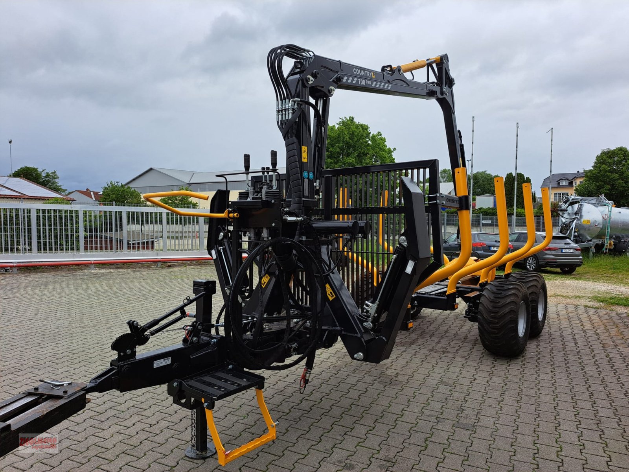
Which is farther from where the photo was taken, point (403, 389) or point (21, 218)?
point (21, 218)

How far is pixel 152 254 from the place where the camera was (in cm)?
1574

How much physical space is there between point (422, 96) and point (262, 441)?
16.3 feet

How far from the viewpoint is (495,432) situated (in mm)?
3898

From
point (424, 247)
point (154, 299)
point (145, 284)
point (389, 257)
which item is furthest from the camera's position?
point (145, 284)

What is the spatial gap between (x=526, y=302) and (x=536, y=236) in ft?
37.7

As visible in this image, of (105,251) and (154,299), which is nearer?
(154,299)

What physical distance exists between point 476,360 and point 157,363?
13.6 feet

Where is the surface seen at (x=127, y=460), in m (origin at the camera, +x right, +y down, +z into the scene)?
(-1.34, 1.60, 3.40)

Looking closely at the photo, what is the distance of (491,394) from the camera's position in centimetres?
473

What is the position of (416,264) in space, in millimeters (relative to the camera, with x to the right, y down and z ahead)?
(823, 230, 3844)

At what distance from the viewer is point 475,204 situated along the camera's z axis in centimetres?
5094

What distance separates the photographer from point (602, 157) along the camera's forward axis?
40.4m

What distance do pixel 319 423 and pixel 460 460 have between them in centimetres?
117

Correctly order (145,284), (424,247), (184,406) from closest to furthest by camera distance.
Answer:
(184,406) < (424,247) < (145,284)

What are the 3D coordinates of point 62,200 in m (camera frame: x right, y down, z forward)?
(-13.39, -1.89, 25.31)

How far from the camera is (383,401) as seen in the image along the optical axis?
455 cm

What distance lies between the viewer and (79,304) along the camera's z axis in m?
9.20

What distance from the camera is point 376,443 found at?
12.1 ft

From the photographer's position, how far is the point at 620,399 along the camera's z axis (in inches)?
181

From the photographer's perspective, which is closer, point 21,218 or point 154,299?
point 154,299

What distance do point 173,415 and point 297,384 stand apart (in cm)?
132

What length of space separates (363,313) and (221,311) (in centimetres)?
127
